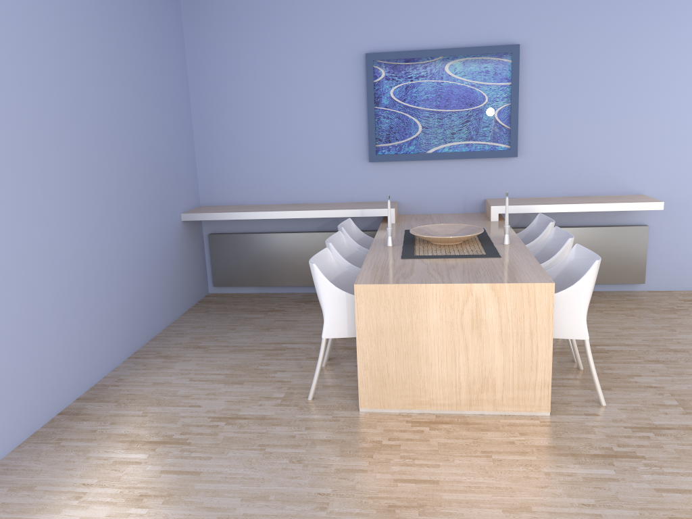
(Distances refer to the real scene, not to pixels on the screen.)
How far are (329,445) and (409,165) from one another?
2.94 m

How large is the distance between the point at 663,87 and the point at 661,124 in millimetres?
293

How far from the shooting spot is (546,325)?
9.91 ft

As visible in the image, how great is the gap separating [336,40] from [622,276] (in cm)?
316

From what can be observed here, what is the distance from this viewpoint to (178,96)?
5092 mm

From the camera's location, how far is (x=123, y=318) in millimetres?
4131

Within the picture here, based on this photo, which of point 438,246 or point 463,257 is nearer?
point 463,257

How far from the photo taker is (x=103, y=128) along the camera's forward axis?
391cm

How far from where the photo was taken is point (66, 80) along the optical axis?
3514mm

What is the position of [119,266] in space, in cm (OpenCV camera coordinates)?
(-155, 5, 410)

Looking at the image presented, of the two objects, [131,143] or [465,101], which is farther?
[465,101]

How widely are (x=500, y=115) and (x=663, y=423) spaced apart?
2839mm

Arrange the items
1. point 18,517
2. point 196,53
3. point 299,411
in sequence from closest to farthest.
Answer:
point 18,517, point 299,411, point 196,53

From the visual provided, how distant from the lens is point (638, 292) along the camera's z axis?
518 centimetres

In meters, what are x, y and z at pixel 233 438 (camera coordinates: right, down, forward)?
(-0.57, 0.91, 3.04)

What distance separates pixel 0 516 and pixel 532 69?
4661mm

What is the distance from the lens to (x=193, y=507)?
2496mm

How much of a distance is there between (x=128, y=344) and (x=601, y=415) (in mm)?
3059

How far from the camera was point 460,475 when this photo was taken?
2641 mm

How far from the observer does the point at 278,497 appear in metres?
2.54

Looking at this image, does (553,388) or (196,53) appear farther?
(196,53)

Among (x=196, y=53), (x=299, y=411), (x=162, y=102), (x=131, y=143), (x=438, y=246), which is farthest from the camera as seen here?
(x=196, y=53)

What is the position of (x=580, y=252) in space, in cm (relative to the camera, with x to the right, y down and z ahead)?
(135, -4, 345)
